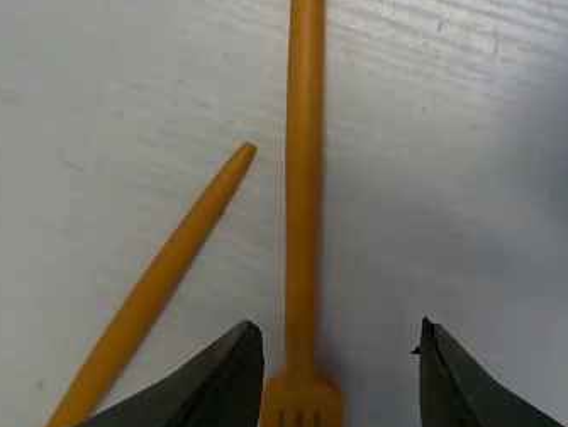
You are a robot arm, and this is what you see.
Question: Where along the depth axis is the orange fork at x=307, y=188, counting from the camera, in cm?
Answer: 17 cm

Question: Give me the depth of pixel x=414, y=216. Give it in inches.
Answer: 7 in

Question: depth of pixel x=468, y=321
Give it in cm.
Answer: 17 cm

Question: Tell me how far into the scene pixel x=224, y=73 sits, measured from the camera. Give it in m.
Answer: 0.17 m

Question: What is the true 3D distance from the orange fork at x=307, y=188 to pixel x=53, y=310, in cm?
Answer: 8 cm

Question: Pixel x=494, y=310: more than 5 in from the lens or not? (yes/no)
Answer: yes

